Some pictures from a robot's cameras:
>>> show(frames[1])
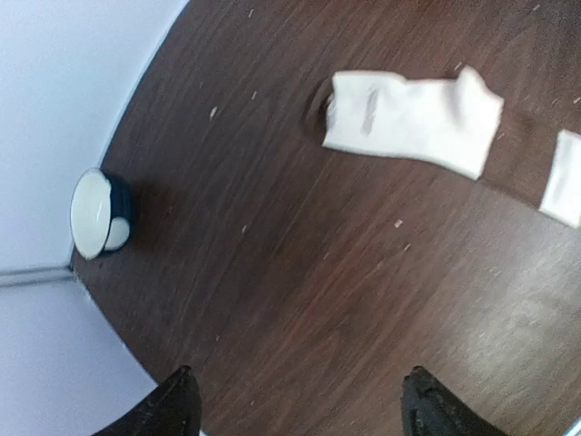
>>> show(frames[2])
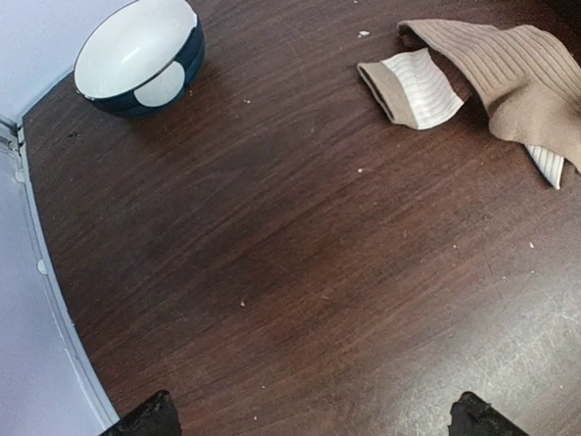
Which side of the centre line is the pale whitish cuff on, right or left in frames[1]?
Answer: right
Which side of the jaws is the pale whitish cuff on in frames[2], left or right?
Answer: right
